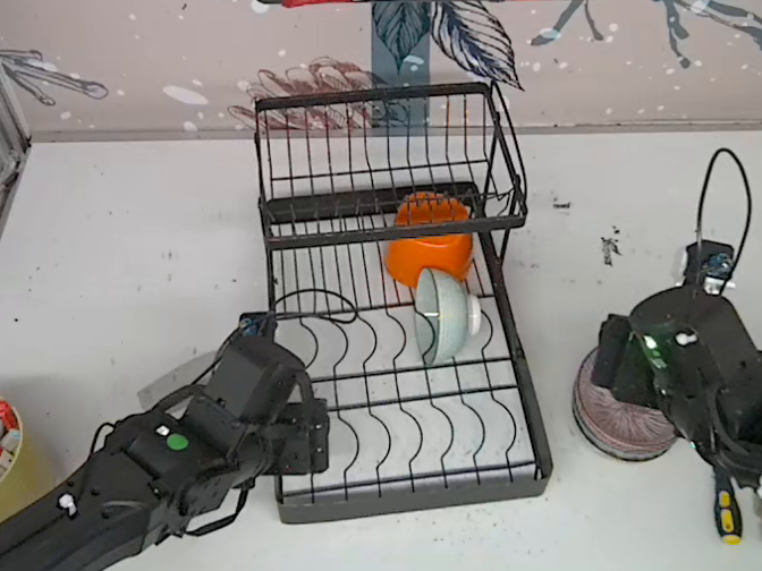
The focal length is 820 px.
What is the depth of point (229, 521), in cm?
68.6
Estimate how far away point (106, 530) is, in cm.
52.6
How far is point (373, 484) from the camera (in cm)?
87.4
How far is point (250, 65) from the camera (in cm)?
118.1
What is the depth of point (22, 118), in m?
1.248
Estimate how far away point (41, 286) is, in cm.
107.4
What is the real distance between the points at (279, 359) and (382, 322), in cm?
34.9
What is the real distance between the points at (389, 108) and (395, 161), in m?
0.332
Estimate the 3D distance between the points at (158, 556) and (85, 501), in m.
0.368
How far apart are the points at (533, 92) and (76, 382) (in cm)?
74.9
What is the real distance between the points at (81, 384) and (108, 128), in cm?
44.0
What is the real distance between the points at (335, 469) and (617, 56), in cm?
70.2
